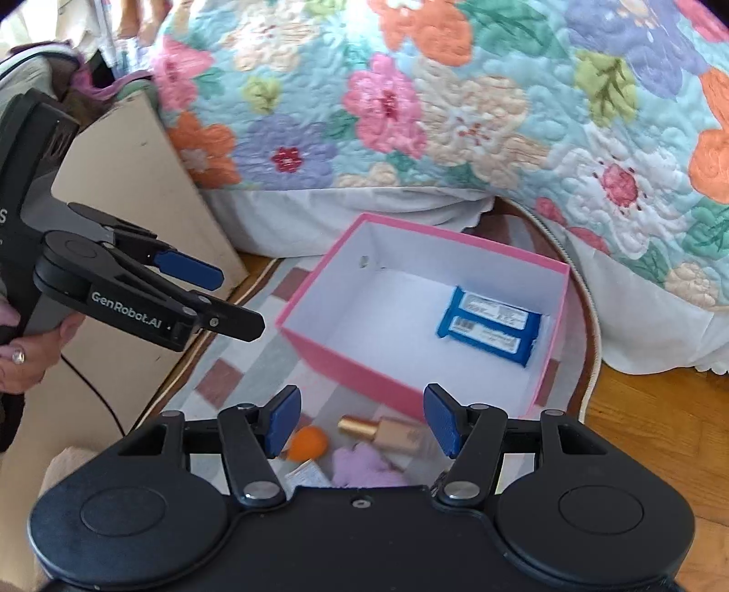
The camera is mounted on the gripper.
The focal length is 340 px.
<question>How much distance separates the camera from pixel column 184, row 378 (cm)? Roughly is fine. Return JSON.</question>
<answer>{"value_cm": 50}</answer>
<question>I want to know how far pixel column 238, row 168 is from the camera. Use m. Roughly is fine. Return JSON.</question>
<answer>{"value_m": 0.50}</answer>
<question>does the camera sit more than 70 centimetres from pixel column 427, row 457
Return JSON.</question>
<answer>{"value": false}</answer>
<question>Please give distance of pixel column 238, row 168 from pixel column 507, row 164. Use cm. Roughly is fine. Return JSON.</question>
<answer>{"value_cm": 41}</answer>
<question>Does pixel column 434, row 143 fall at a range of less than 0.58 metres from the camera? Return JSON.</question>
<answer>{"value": true}</answer>
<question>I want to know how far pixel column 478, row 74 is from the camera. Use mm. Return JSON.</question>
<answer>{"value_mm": 240}</answer>
